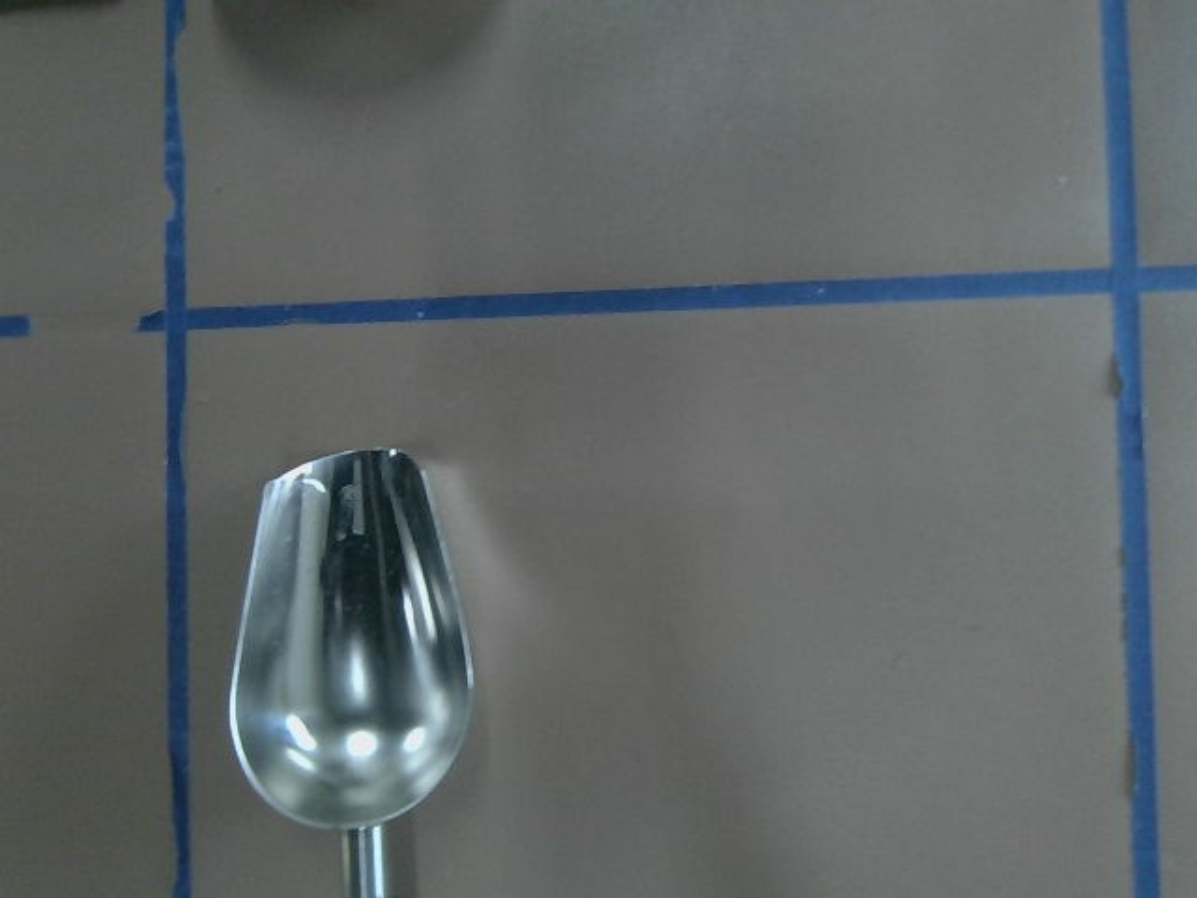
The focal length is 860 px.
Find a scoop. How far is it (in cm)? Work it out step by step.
Pixel: (350, 696)
Endpoints: (234, 673), (472, 673)
Span in pixels = 472 − 234 = 238 px
Actual span ≈ 9.6 cm
Distance from the camera = focal length × actual span ÷ span in pixels = 860 × 9.6 ÷ 238 = 34.7 cm
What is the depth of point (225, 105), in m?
0.39
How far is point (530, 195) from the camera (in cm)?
37.1
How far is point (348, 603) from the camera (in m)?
0.35
